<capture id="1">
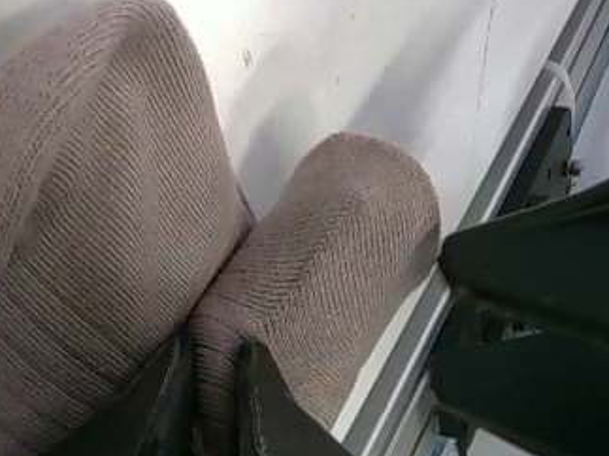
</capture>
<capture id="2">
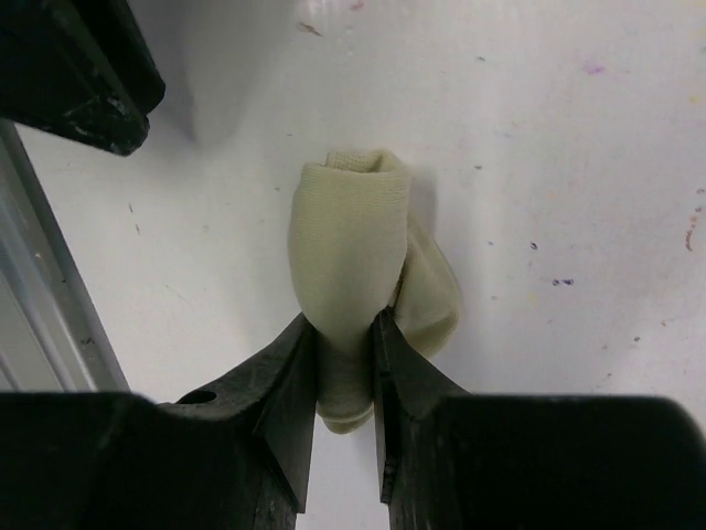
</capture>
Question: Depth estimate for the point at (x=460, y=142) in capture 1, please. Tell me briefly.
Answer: 31.1 centimeters or so.

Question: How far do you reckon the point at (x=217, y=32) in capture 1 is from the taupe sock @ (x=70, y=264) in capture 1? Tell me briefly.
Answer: I get 6.8 centimeters.

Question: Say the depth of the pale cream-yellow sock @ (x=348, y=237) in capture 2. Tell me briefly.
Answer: The camera is 11.1 centimeters from the pale cream-yellow sock @ (x=348, y=237) in capture 2.

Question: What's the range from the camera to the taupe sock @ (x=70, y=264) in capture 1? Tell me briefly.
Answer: Somewhere near 11.4 centimeters.

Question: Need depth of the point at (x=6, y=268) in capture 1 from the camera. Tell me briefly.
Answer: About 10.5 centimeters.

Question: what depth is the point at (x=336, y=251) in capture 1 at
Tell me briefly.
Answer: About 14.7 centimeters from the camera.

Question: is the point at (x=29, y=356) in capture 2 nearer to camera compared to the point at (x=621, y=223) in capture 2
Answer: No

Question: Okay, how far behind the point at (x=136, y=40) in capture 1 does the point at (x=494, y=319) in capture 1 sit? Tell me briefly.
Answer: Around 24.3 centimeters deeper.

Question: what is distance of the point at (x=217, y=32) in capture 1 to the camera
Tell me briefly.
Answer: It's roughly 15.9 centimeters from the lens.

